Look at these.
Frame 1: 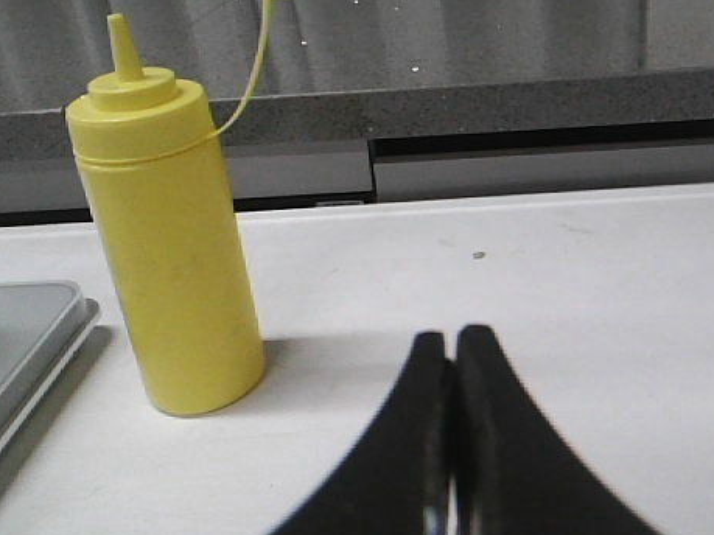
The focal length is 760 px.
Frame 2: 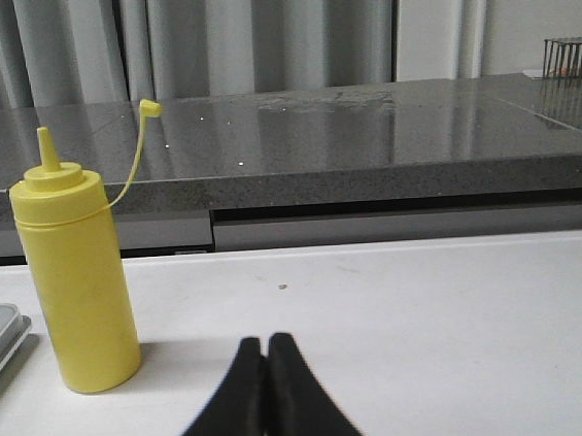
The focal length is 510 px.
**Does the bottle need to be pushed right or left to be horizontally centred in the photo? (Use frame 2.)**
right

